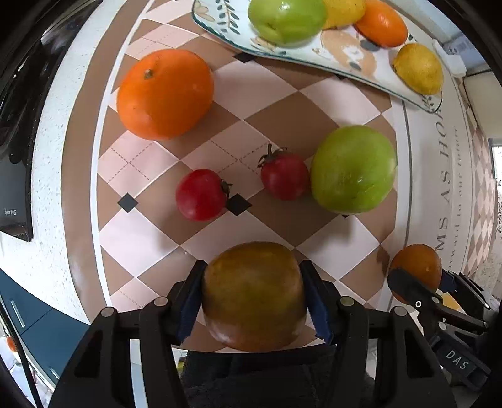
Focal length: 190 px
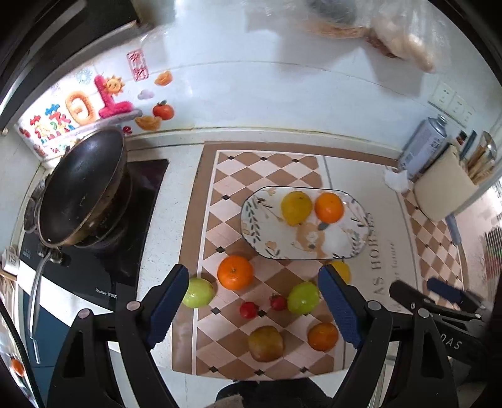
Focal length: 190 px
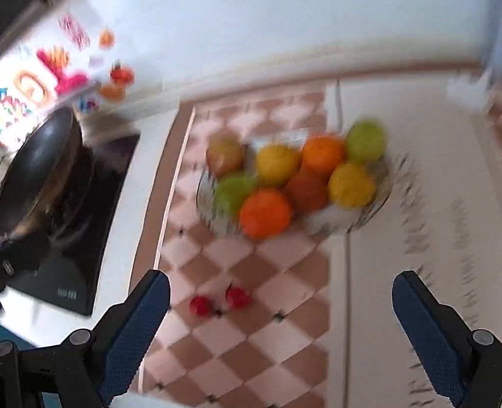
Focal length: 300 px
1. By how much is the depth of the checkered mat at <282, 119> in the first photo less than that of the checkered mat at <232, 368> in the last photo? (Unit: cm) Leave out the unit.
22.3
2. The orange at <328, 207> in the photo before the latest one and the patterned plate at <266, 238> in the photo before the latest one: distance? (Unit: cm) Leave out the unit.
13.6
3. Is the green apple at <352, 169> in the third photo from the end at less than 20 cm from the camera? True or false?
true
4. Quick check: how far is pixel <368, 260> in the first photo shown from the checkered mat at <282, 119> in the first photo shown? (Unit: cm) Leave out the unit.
13.5
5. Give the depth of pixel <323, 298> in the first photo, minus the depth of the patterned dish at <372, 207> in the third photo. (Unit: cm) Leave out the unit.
-27.2
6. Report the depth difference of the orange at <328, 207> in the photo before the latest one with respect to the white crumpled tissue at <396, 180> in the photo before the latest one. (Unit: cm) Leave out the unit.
-9.0
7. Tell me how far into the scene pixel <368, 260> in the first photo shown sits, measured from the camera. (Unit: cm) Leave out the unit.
14.2
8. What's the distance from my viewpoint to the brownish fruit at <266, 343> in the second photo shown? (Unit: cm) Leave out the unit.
24.6
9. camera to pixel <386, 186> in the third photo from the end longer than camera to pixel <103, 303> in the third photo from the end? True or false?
false
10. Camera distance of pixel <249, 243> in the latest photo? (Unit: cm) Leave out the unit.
41.7
